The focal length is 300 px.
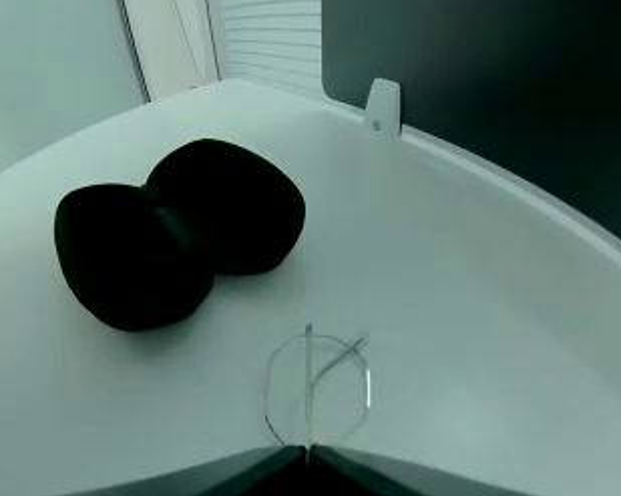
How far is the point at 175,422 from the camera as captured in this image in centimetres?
10.3

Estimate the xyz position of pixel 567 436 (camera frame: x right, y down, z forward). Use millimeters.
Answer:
(109, 73, 88)

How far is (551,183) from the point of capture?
212 millimetres

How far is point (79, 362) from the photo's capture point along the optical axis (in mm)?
125

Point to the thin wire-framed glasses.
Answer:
(310, 374)

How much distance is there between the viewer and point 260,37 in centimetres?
45.2

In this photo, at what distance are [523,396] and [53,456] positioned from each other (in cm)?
21.0

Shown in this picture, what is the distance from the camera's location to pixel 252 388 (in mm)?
114

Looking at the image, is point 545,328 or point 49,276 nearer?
point 545,328

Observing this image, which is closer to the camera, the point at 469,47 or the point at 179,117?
the point at 469,47

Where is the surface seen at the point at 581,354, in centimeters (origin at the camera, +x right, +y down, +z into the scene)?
(13.5, 4.7, 11.4)

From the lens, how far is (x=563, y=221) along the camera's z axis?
18.9cm

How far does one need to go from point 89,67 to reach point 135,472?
149.5 cm

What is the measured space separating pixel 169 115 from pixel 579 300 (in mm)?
470

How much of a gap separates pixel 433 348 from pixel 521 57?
22.7 centimetres

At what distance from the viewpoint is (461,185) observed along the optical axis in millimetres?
220

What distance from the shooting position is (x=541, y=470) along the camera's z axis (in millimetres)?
80

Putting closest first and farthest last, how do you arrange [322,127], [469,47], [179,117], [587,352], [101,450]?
[101,450] < [587,352] < [469,47] < [322,127] < [179,117]
